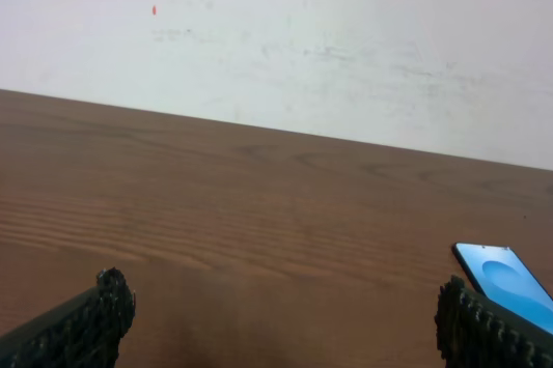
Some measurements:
To be in line with the phone, the fingertips should slide 232 millimeters right.
To be level with the phone, the gripper must still advance 209 millimeters.
